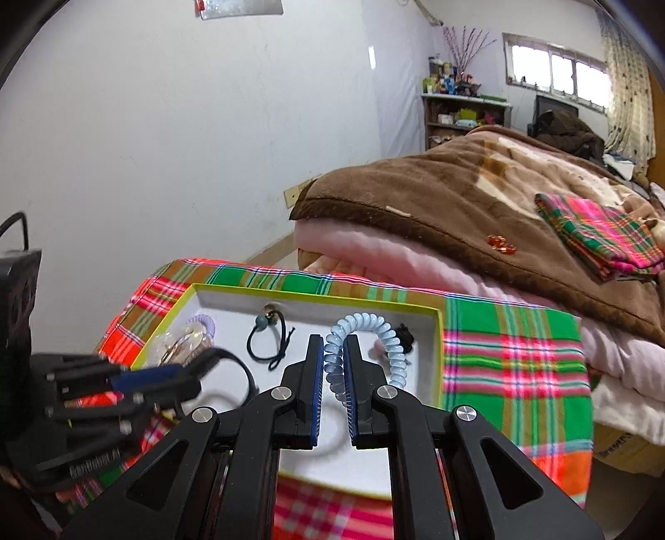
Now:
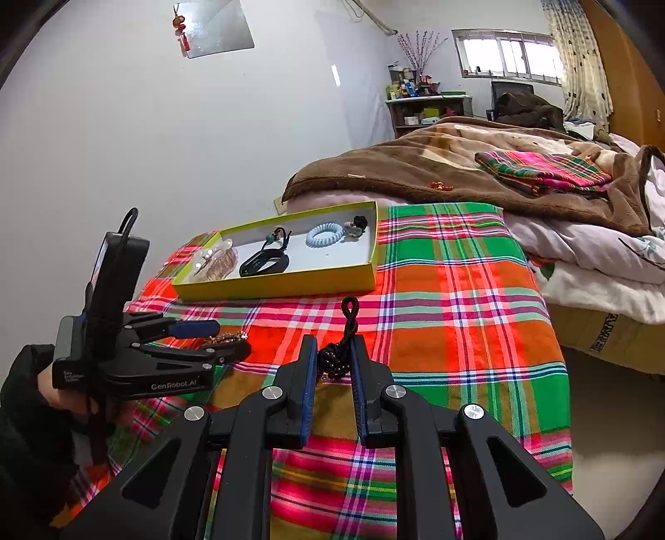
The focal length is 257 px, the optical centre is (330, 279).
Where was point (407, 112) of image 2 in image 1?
[441, 109]
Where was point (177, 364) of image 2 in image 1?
moved
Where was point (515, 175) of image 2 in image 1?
[584, 245]
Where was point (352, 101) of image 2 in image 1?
[386, 88]
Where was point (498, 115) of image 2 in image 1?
[539, 131]
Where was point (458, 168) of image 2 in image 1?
[518, 213]
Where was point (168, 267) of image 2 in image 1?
[134, 310]
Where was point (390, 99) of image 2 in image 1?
[426, 92]
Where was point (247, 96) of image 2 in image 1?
[267, 68]
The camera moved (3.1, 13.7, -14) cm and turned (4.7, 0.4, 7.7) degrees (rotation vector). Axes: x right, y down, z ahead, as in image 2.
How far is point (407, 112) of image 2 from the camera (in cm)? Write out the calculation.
In image 1: (441, 109)
Lens distortion: too large to triangulate
Estimated depth ≈ 194.4 cm
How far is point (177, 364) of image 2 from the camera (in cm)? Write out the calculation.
In image 1: it moved, so can't triangulate
Estimated depth ≈ 14.7 cm
